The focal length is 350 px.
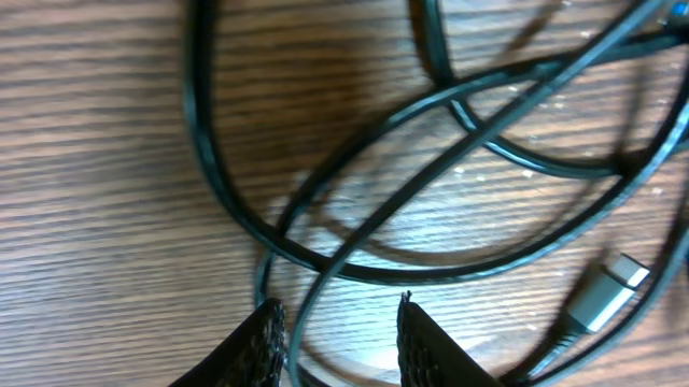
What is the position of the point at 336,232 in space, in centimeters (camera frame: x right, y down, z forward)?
(-0.3, 1.2, 10.8)

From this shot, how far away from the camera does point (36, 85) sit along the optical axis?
8.6cm

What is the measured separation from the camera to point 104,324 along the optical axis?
0.123 meters

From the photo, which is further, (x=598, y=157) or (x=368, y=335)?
(x=368, y=335)

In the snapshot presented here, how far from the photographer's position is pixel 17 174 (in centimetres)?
9.7

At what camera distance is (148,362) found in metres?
0.132

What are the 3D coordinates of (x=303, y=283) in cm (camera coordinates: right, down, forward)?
(-1.4, 3.0, 11.7)

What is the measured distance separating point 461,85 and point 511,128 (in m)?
0.021

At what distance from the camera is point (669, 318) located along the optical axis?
129mm

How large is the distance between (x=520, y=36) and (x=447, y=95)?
0.022 m

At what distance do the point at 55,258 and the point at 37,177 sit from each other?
2.9 centimetres

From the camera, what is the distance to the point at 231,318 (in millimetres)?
123

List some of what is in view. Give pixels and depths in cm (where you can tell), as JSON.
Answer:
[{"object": "silver-tipped plug", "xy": [608, 290], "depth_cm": 11.2}, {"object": "cables", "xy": [198, 97]}]

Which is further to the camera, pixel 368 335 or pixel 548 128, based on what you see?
pixel 368 335

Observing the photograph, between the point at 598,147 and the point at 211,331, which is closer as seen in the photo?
the point at 598,147

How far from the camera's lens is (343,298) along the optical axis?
4.73 inches

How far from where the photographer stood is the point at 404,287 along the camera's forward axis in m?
0.119
